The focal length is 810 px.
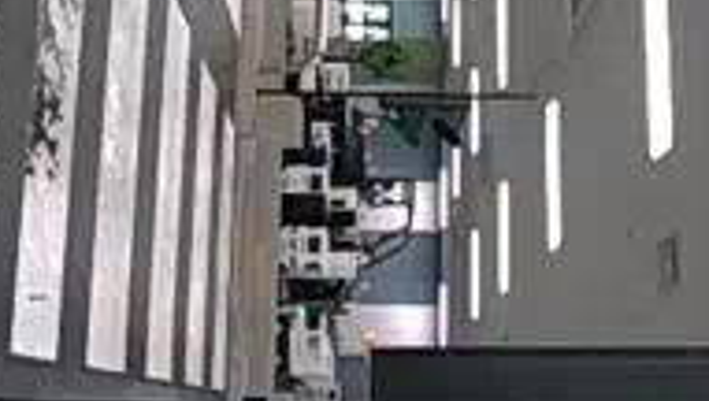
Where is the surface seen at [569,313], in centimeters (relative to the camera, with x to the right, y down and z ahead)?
(141.0, 76.9, 557.3)

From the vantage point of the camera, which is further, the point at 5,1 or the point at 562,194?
the point at 562,194

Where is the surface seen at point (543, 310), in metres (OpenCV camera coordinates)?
(1.370, 0.823, 6.148)

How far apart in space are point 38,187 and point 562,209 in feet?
13.512

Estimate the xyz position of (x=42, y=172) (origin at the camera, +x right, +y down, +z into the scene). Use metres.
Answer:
(-1.107, -0.104, 2.766)

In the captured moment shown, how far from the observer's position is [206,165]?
570.1cm

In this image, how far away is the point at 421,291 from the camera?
862.9 centimetres

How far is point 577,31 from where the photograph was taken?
593.0 cm

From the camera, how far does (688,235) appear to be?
4.014 meters

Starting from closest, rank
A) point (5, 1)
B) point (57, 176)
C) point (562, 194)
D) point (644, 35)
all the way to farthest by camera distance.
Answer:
1. point (5, 1)
2. point (57, 176)
3. point (644, 35)
4. point (562, 194)

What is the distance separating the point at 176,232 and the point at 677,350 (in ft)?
11.586

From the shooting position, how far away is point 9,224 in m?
2.492

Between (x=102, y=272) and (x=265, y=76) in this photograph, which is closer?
(x=102, y=272)

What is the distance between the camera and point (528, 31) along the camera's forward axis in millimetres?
7223

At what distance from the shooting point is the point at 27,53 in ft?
8.780

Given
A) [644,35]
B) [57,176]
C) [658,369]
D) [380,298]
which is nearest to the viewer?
[658,369]

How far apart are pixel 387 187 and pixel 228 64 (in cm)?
273.1

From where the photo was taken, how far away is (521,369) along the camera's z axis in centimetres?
166.0

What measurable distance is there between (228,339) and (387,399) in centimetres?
512.4

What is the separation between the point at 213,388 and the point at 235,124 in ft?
7.320

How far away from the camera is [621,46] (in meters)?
5.084

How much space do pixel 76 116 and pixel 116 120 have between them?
20.39 inches

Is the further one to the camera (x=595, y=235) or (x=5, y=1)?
(x=595, y=235)
